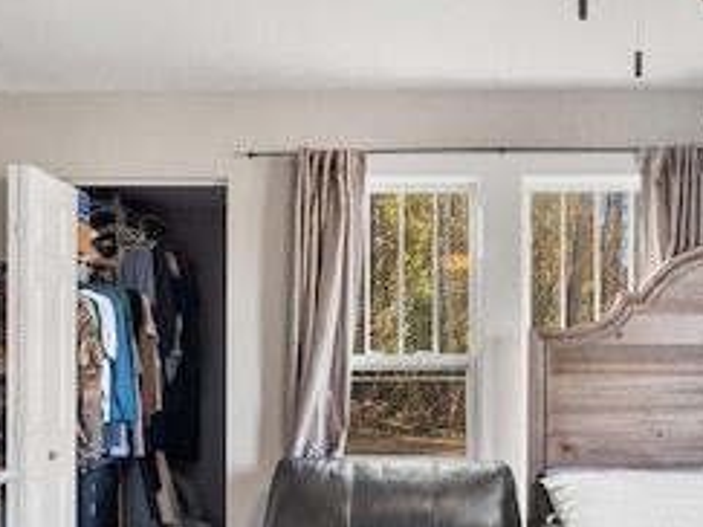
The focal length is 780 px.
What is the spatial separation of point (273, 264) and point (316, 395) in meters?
0.63

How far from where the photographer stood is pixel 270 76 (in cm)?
345

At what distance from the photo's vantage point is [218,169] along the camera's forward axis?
3636 mm

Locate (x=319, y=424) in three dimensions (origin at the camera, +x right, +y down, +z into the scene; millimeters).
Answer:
(-123, 695, 3312)

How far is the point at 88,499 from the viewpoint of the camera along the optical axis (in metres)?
3.74

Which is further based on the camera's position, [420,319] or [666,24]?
[420,319]

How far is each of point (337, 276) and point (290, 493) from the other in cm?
94

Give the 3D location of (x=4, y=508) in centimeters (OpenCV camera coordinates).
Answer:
(-129, 94, 302)

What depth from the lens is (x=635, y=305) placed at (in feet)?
10.2

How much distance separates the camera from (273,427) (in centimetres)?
347

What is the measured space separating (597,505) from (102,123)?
8.79ft

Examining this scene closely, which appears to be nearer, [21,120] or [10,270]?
[10,270]

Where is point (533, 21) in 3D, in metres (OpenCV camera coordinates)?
(0.65, -0.82, 2.77)

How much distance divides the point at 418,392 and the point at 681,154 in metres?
1.54

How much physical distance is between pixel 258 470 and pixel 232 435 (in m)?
0.19

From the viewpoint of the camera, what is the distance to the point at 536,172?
344 cm

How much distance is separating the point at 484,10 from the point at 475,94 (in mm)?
830

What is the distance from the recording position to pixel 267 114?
363cm

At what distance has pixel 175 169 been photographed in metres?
3.67

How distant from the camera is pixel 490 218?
3.44m
